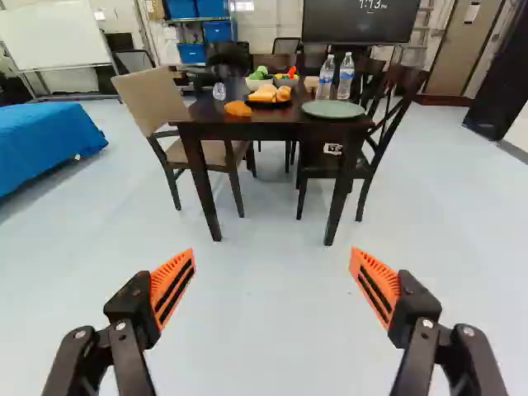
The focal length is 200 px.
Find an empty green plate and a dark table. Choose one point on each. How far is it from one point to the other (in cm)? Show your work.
Empty green plate: pixel (333, 109), depth ≈ 82.8 cm
Dark table: pixel (281, 130), depth ≈ 76.1 cm
Offset in the image plane ≈ 25.2 cm
Depth offset = 82.8 - 76.1 = 6.7 cm
Distance = sqrt(offset in the image plane^2 + depth offset^2) = sqrt(25.2^2 + 6.7^2) = 26.1 cm
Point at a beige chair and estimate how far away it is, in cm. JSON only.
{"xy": [154, 97], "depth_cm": 109.9}
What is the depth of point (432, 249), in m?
1.165
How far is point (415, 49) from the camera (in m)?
3.734
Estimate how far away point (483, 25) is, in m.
3.268
